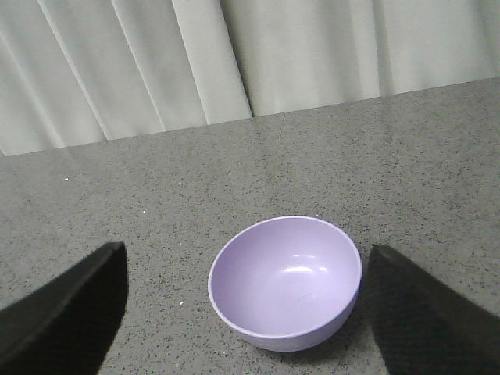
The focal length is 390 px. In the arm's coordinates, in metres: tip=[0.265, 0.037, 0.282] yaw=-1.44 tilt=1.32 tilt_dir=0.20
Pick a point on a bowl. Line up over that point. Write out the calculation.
Bowl: pixel (285, 277)
Spot straight below the gripper: below the picture
Offset right in the picture ≈ -0.013 m
Offset up in the picture ≈ 0.168 m
Picture right, in the arm's axes = (cos(yaw), sin(yaw)) = (cos(-1.44), sin(-1.44)) = (0.130, -0.991)
Picture up, in the arm's axes = (-sin(yaw), cos(yaw)) = (0.991, 0.130)
Move = offset right * picture right + offset up * picture up = -0.013 * (0.130, -0.991) + 0.168 * (0.991, 0.130) = (0.165, 0.035) m
New position = tip + move = (0.265, 0.037) + (0.165, 0.035) = (0.430, 0.072) m
Distance to move = sqrt(0.165^2 + 0.035^2) = 0.169 m
Already lined up (within 0.02 m)? 0.169 >= 0.02, so no
